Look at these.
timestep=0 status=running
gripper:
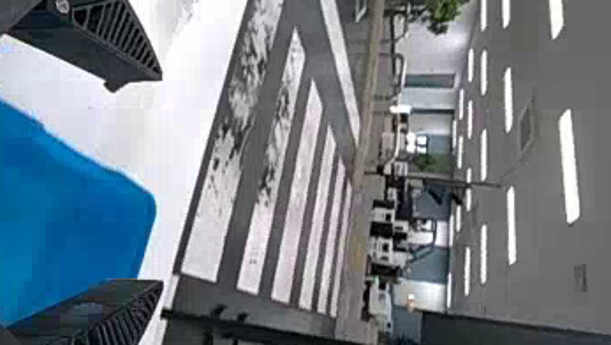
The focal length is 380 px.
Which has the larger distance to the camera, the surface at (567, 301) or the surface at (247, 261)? The surface at (567, 301)
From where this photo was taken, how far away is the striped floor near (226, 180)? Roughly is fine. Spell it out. Two hundred thirty-five centimetres
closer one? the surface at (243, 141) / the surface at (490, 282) The surface at (243, 141)
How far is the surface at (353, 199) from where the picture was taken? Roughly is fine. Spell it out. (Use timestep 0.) Seven hundred fourteen centimetres
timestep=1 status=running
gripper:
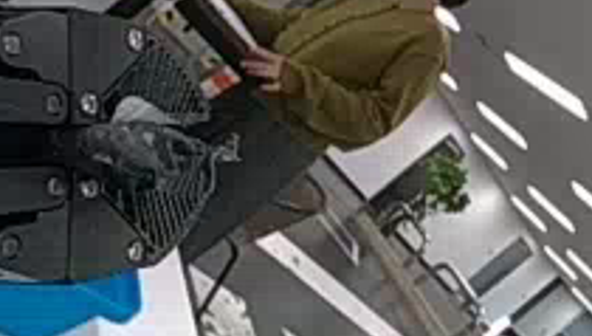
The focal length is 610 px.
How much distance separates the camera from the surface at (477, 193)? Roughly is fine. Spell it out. Eight hundred thirty-one centimetres
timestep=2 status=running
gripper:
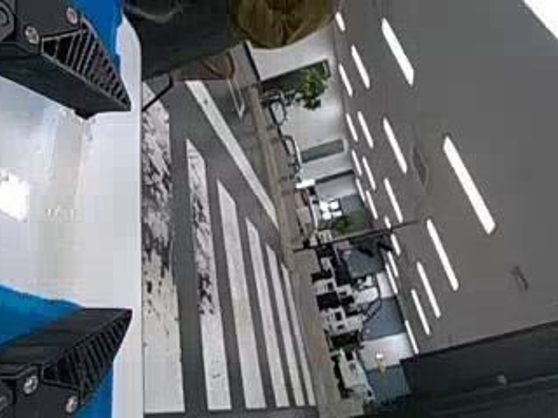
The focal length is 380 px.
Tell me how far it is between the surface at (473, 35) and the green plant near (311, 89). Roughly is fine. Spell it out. Four hundred seventy-three centimetres
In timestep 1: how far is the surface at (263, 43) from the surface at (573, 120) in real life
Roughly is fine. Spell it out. Four hundred seventy-four centimetres
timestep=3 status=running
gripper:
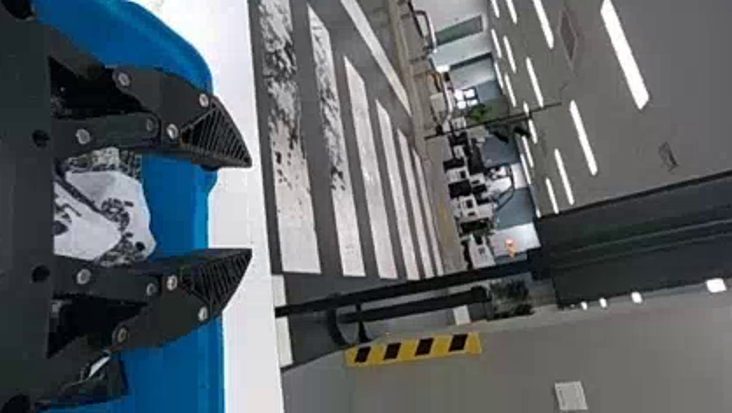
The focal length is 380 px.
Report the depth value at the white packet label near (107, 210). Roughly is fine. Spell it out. Twenty-five centimetres
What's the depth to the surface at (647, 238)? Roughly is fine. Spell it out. One hundred twenty-one centimetres
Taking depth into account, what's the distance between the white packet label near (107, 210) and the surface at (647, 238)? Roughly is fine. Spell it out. One hundred forty-five centimetres
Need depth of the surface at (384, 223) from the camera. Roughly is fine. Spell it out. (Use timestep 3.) Three hundred seventy-five centimetres
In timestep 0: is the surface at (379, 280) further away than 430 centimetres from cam Yes
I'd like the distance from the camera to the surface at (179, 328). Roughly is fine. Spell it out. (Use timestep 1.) Sixty-nine centimetres
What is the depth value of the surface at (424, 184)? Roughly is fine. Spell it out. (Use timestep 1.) Eight hundred thirty-seven centimetres
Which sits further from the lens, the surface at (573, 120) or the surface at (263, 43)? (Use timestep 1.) The surface at (573, 120)
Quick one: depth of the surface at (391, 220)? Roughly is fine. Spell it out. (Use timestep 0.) Nine hundred fifty-one centimetres
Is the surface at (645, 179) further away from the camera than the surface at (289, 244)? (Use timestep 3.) Yes
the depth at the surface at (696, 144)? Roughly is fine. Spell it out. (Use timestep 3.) Three hundred twelve centimetres
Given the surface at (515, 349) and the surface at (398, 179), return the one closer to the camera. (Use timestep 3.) The surface at (515, 349)
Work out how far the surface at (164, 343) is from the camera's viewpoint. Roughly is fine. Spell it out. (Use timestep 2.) Two hundred seven centimetres
